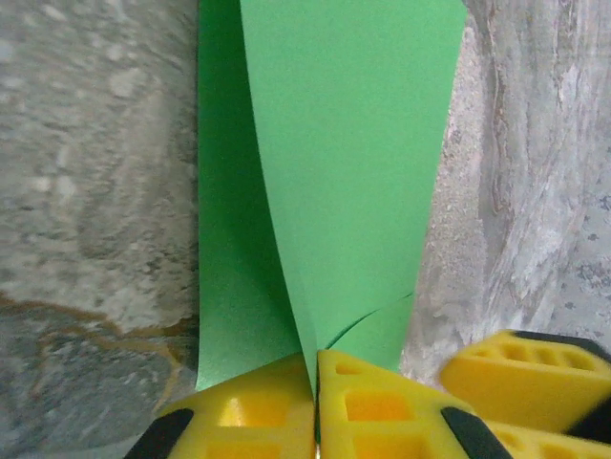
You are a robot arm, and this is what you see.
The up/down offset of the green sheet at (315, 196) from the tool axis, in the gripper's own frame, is 1.6 inches up.
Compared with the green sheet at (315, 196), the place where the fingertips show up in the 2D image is lower.
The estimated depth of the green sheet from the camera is 3.6 inches.
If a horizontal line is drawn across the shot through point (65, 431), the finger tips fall above it.
